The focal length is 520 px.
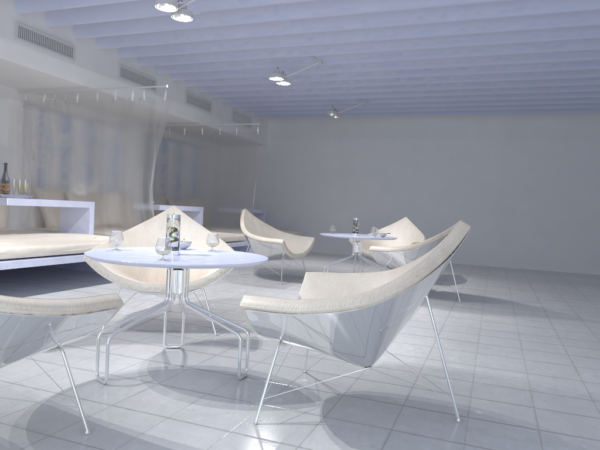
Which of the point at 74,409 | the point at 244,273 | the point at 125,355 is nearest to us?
the point at 74,409

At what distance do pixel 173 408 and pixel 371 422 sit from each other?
742mm

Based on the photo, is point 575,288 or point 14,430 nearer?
point 14,430

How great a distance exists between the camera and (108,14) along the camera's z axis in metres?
4.85

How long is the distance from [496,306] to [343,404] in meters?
3.00

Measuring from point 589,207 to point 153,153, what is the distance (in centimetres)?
670

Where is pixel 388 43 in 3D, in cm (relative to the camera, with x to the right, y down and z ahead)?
(90, -186, 533)

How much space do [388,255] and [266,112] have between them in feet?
17.2

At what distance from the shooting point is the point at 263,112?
30.4 feet

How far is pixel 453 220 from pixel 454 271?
1.62m

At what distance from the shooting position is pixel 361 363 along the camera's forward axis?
1.86m

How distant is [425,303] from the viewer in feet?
15.2

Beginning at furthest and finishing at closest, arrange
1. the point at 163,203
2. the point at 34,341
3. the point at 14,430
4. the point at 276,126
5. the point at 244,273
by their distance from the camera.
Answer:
1. the point at 276,126
2. the point at 163,203
3. the point at 244,273
4. the point at 14,430
5. the point at 34,341

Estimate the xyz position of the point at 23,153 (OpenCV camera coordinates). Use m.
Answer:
(-3.38, -0.88, 6.36)

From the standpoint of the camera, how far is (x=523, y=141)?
8520 mm

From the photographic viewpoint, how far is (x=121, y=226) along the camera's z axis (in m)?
5.51

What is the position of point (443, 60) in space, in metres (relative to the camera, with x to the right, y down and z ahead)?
(1.60, -1.84, 5.82)

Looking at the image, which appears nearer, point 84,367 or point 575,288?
point 84,367

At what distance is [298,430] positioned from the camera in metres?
1.81

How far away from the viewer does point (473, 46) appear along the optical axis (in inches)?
211

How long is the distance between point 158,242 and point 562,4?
3.81 meters

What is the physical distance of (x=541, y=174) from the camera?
8429 mm
